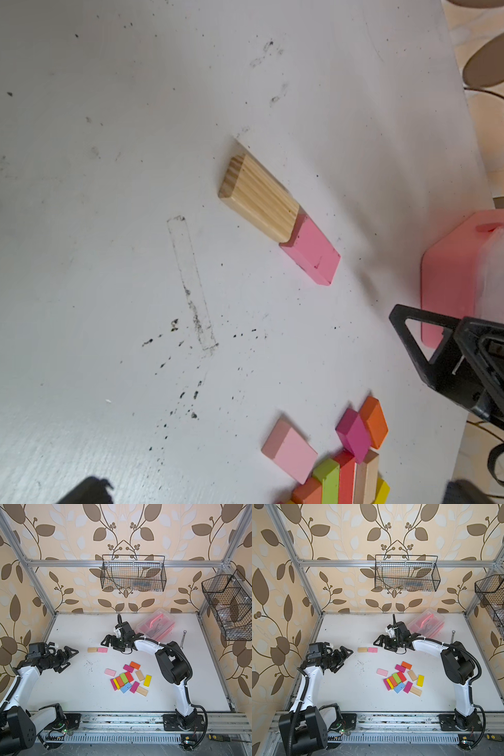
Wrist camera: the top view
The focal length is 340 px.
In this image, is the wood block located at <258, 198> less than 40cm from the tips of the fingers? Yes.
